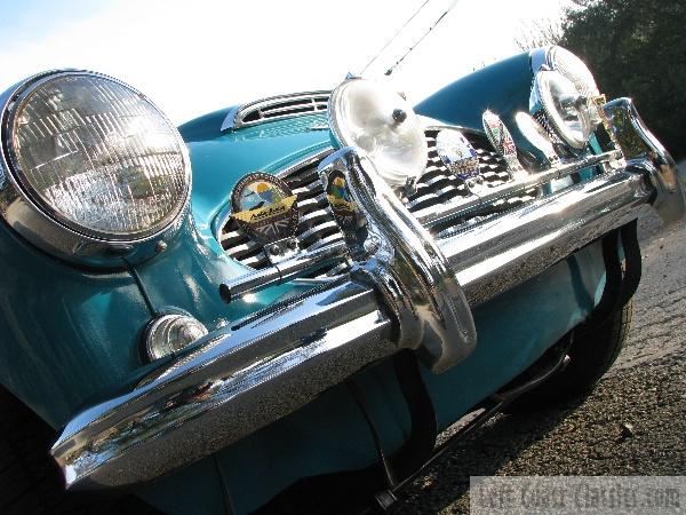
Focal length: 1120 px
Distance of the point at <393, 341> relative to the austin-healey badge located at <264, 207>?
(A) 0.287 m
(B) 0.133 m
(A) 0.287 m

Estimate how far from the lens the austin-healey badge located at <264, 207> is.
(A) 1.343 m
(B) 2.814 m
(A) 1.343 m

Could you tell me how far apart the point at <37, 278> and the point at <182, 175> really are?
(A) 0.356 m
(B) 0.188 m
(B) 0.188 m

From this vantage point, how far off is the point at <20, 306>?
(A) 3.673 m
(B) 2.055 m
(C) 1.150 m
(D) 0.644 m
(C) 1.150 m

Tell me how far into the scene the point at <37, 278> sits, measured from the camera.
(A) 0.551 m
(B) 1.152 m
(B) 1.152 m

